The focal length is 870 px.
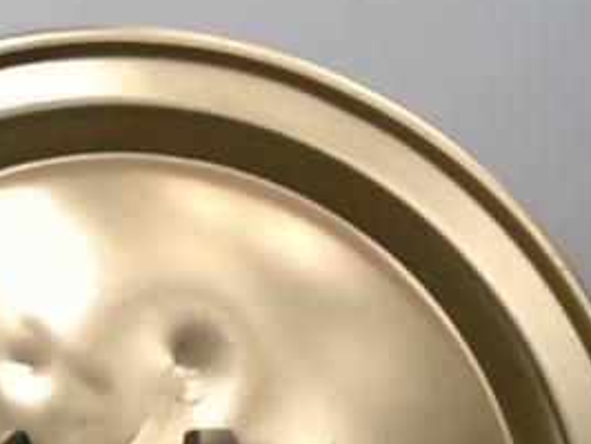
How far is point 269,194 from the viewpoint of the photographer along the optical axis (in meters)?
0.171

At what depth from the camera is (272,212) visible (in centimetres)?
17.0

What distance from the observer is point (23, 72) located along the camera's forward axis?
162 millimetres

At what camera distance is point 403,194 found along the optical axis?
0.167m

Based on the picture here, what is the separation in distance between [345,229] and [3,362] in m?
0.070

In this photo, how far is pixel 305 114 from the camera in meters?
0.168

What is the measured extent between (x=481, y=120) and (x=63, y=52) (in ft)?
1.108

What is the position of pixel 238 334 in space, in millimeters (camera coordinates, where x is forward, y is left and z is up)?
(162, 11, -21)

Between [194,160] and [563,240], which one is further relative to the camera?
[563,240]

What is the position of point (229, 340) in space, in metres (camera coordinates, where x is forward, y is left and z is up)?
(0.162, 0.013, -0.022)

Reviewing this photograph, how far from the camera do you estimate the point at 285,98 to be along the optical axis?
0.550 ft

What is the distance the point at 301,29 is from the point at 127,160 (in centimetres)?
28.2

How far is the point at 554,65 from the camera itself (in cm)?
47.7

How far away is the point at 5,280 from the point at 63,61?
43 mm

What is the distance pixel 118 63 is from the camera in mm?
165

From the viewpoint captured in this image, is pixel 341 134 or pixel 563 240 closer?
pixel 341 134
